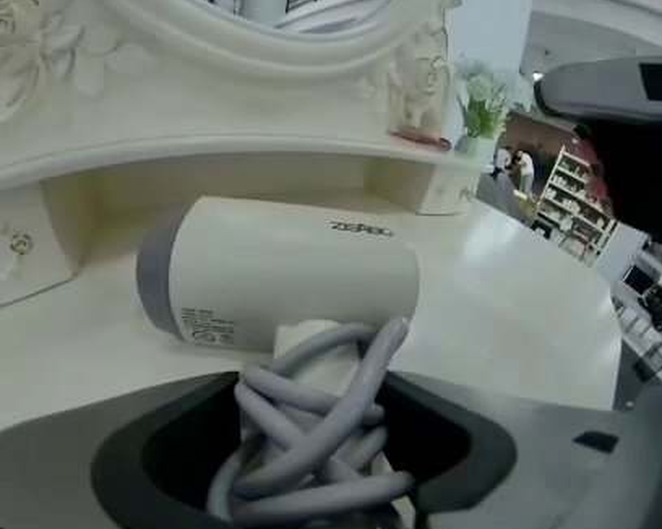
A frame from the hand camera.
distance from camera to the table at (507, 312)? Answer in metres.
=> 0.195
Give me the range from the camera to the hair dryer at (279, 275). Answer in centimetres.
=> 9.0
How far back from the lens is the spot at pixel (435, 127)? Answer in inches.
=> 13.2
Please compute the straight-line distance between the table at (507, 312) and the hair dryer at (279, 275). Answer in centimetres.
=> 21.0
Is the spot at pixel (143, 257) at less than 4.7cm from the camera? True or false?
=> False.
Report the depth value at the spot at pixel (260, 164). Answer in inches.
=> 10.2
